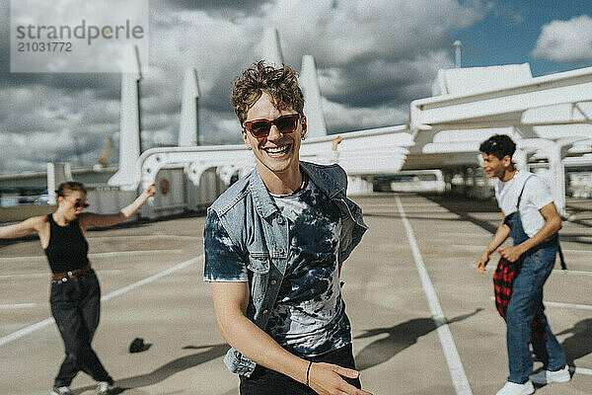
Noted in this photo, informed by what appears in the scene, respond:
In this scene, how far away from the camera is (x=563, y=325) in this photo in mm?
5770

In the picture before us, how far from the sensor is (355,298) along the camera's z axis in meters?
7.29

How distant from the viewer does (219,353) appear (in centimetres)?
515

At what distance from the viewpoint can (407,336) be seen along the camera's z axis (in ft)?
18.1

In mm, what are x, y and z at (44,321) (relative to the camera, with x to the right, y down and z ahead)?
(-3558, 1755, 6535)

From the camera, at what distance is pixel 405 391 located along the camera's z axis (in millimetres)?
4090

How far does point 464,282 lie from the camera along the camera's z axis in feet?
27.1

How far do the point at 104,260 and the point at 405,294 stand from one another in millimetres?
7945

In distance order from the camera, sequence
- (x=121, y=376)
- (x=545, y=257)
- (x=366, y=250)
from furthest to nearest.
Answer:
(x=366, y=250)
(x=121, y=376)
(x=545, y=257)

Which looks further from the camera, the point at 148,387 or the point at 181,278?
the point at 181,278

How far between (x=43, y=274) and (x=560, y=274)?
1075 centimetres

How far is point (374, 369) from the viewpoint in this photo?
15.0 feet

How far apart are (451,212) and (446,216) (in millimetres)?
2512

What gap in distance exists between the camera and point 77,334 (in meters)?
3.88

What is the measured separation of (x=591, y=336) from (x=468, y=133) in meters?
12.0

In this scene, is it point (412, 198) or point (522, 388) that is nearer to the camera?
point (522, 388)

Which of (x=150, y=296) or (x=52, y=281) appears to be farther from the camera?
(x=150, y=296)

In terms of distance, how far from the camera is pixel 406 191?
65.8 m

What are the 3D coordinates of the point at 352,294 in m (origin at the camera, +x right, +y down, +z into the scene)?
(0.93, 1.59, 7.54)

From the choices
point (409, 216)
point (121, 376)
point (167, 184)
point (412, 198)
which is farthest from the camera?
point (412, 198)

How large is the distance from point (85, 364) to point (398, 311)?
4170mm

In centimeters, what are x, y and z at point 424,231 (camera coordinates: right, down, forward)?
(455, 120, 1631)

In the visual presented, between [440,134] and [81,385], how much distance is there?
1509cm
